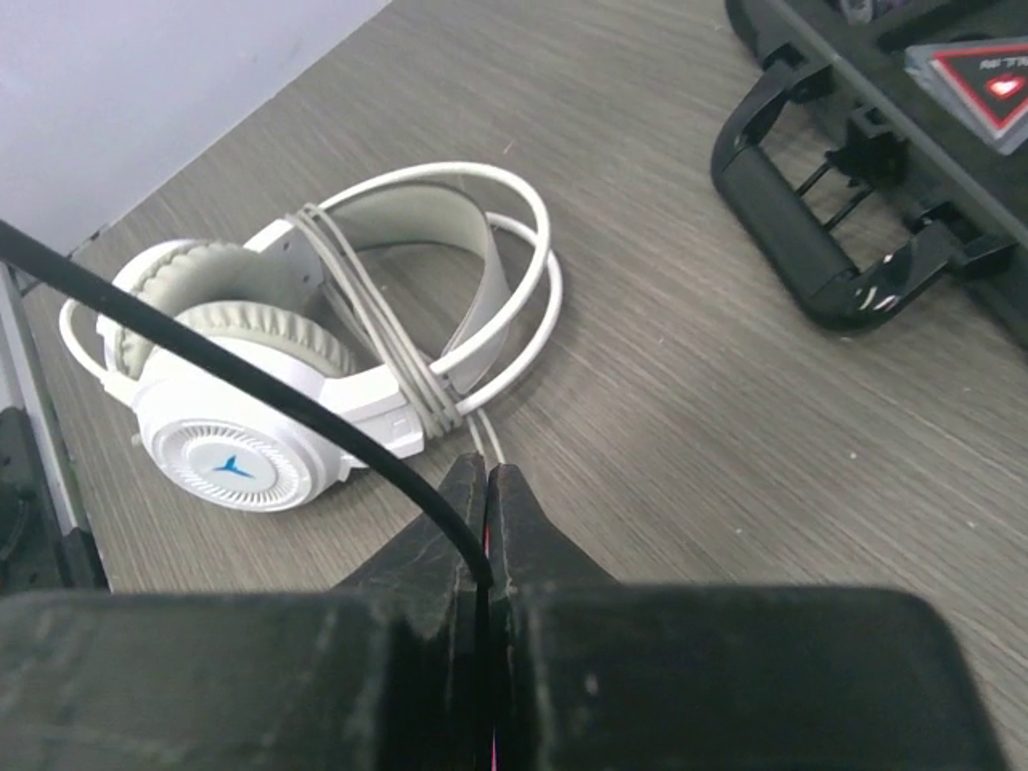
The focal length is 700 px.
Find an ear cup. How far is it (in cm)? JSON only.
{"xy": [254, 322], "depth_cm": 29.0}
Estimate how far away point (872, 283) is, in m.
0.268
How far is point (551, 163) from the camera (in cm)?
41.1
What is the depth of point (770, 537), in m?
0.264
